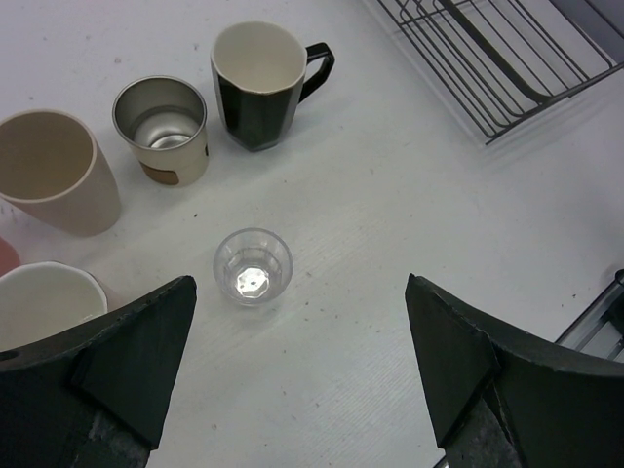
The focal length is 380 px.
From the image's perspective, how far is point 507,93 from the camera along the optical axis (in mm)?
514

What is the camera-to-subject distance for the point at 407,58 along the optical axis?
1.655 ft

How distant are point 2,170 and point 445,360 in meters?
0.327

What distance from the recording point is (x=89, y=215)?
0.312 metres

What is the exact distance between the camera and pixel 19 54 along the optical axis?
1.338ft

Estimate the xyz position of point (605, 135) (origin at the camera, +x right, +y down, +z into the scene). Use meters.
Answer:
(0.402, -0.143, 0.525)

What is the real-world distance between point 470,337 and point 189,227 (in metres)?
0.330

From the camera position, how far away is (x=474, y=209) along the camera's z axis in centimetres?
44.6

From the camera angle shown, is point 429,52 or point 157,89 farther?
point 429,52

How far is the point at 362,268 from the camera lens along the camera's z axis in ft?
1.302

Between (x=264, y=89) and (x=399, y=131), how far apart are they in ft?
0.636

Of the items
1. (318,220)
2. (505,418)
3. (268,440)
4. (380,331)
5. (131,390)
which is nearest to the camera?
(505,418)

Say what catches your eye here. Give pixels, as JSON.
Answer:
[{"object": "clear glass", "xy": [252, 266]}]

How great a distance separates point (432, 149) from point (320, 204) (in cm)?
16.3

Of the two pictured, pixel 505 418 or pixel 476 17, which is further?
pixel 476 17

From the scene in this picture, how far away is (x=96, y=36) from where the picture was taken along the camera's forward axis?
0.432 meters

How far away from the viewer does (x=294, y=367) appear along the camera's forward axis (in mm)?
353

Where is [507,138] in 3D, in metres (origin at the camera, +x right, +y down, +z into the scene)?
(0.246, -0.128, 0.491)
